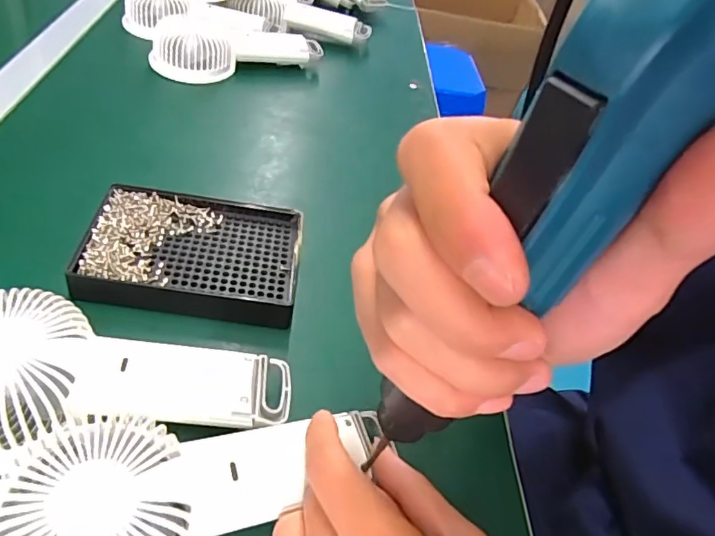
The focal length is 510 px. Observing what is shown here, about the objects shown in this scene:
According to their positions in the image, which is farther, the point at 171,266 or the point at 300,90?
the point at 300,90

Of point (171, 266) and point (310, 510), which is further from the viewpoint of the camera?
point (171, 266)

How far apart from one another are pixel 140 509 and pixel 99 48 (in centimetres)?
47.2

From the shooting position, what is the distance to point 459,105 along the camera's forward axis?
3.806 ft

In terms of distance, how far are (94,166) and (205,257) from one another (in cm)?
16.8

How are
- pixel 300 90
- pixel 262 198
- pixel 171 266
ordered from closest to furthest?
pixel 171 266, pixel 262 198, pixel 300 90

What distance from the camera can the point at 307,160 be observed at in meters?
0.446

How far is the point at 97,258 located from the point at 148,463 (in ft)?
0.474

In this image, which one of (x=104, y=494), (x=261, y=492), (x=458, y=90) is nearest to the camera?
(x=104, y=494)

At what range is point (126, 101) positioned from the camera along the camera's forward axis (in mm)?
451

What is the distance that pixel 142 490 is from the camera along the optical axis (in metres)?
0.201

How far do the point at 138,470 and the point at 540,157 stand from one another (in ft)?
0.627

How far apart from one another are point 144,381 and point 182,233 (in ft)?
0.398

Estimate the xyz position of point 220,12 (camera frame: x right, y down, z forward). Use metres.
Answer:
(-0.153, -0.285, 0.537)

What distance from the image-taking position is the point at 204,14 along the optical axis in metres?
0.523

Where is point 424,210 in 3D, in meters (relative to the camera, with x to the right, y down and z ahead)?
(0.016, -0.015, 0.130)

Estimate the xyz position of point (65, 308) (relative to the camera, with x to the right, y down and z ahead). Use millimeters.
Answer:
(-153, 21, 251)

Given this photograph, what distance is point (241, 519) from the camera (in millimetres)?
222

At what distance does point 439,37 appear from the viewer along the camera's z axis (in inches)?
63.03

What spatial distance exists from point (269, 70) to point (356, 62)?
4.63 inches

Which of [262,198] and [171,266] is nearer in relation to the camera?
[171,266]

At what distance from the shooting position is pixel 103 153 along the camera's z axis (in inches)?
16.21

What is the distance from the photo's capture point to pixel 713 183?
0.360 ft
